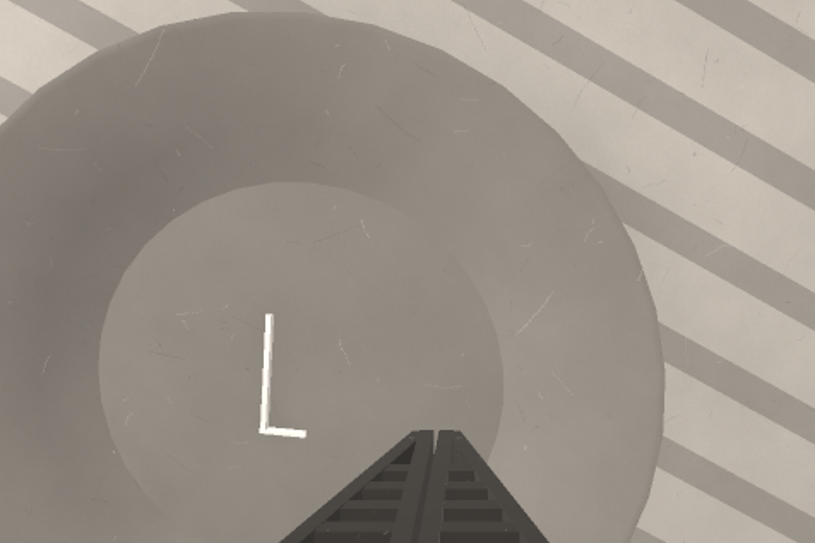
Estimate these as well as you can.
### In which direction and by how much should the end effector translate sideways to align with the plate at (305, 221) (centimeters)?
5.8 cm left

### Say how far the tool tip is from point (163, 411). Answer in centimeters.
20.2 cm

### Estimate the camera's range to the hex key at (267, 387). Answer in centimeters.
30.4 cm

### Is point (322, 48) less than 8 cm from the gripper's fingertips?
no

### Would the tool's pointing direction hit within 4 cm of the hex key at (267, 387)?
no

